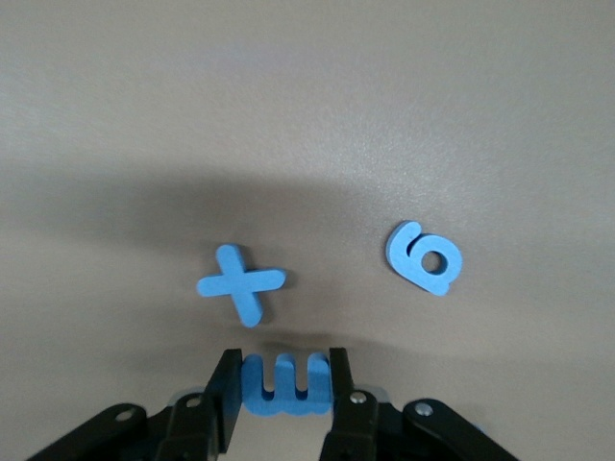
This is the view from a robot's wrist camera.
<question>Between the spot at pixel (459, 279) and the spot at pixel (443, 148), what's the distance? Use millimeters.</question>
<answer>I get 58 mm.</answer>
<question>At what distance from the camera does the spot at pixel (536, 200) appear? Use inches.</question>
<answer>It's about 6.4 in away.</answer>
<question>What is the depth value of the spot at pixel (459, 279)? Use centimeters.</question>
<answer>The spot at pixel (459, 279) sits about 16.6 cm away.</answer>
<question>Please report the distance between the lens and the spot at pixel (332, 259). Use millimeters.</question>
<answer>Close to 165 mm.</answer>
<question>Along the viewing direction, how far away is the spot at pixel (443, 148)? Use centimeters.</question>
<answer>The spot at pixel (443, 148) sits about 15.9 cm away.</answer>
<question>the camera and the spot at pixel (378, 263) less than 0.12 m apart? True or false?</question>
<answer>false</answer>
